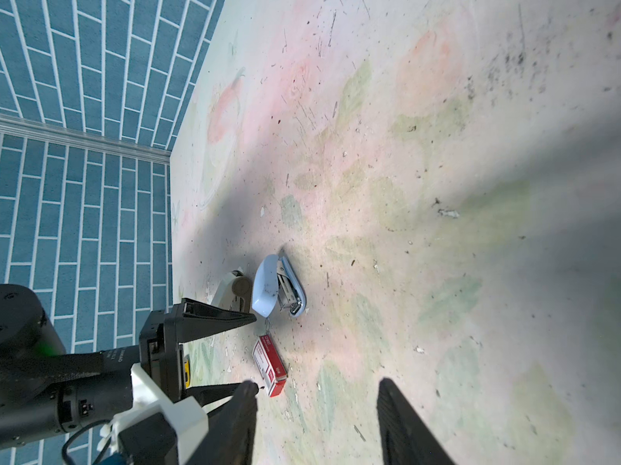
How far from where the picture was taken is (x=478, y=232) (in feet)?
0.447

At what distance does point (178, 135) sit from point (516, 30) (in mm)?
805

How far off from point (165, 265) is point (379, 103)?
809 millimetres

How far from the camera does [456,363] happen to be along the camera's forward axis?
0.140m

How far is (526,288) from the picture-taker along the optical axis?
0.390ft

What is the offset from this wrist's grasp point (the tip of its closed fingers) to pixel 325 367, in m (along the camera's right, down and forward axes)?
(0.013, 0.056, 0.131)

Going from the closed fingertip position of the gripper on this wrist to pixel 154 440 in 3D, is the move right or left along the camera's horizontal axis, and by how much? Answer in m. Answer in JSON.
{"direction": "left", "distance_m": 0.087}

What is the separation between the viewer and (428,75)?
0.165m

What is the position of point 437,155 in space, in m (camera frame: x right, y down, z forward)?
(0.075, -0.042, 0.156)

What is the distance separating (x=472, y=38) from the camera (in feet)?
0.477

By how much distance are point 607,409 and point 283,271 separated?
0.222m

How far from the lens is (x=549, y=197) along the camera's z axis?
115 mm

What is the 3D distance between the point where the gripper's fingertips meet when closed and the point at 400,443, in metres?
0.035

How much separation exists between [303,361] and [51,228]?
2.603 feet

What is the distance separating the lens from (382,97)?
19.2 cm

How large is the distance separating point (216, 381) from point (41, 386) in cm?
29.2

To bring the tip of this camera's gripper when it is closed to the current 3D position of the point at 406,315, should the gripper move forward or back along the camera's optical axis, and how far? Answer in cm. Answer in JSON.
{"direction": "forward", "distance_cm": 7.3}

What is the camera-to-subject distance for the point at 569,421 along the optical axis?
0.104m

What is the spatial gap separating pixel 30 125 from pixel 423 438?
103.8cm

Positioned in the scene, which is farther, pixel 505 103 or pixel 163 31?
pixel 163 31

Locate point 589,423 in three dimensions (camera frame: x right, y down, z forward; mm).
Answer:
(111, 71, 100)

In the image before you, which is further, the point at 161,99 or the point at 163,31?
the point at 161,99

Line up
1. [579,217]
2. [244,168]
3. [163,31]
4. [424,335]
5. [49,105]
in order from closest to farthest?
[579,217] → [424,335] → [244,168] → [163,31] → [49,105]

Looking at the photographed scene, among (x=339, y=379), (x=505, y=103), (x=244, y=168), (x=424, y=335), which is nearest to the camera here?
(x=505, y=103)

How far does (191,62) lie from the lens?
62.6 centimetres

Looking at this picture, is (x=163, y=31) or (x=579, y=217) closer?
(x=579, y=217)

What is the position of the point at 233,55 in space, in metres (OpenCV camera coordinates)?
(-0.126, -0.270, 0.442)
